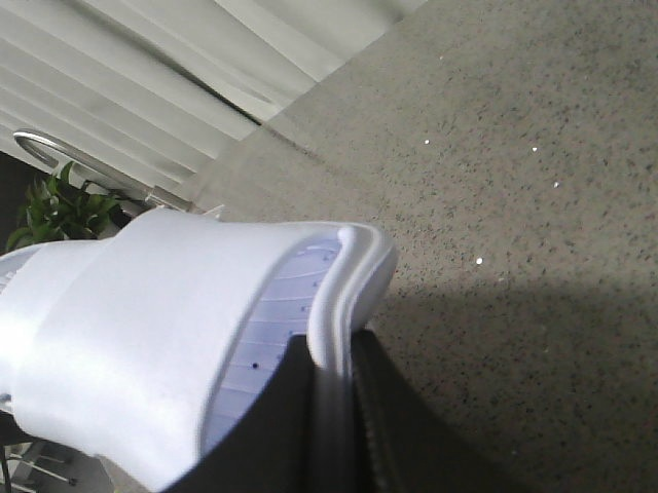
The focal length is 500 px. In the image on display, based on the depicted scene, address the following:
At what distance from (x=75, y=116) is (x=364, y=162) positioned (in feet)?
3.189

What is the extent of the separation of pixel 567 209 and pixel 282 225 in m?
0.186

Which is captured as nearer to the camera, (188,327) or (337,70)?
(188,327)

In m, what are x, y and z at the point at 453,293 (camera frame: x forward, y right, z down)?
(0.317, 0.076, 0.036)

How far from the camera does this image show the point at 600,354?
22.4cm

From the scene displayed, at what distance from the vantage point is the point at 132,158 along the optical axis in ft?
4.405

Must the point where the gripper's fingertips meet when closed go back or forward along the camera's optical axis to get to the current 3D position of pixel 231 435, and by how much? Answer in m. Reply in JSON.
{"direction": "back", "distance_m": 0.041}

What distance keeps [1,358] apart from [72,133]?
1.273 meters

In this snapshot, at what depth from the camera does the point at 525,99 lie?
13.92 inches

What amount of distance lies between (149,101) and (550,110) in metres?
0.902

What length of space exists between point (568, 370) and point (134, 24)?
83.0cm

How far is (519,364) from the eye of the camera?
25.5 cm

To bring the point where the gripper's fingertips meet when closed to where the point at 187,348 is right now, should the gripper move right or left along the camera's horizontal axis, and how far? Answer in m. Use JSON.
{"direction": "left", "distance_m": 0.041}

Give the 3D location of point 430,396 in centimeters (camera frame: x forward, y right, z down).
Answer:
(29.2, 5.6, 9.3)

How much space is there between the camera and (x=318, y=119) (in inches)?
27.83

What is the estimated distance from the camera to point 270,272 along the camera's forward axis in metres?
0.144

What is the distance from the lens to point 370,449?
72 mm

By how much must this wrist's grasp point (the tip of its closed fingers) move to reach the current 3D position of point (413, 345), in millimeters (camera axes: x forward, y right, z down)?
(206, 51, 39)

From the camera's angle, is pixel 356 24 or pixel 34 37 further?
pixel 34 37

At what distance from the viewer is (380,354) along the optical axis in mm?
102

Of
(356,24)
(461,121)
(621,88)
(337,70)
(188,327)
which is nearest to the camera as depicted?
(188,327)

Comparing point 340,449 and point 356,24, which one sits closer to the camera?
point 340,449

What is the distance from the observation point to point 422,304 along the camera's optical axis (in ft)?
1.104

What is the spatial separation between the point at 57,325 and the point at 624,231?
24.6 centimetres

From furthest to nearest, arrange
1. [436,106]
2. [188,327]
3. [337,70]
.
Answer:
[337,70]
[436,106]
[188,327]

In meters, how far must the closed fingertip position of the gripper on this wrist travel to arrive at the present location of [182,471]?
0.046

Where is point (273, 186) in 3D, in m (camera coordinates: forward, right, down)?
(0.732, -0.086, -0.072)
